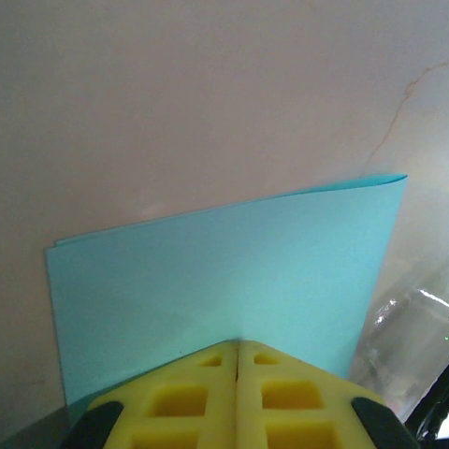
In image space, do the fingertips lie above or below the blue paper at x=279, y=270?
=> below
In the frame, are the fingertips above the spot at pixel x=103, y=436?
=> yes
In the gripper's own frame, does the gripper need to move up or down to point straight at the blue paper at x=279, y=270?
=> up
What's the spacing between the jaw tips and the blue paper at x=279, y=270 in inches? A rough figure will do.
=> 1 inch
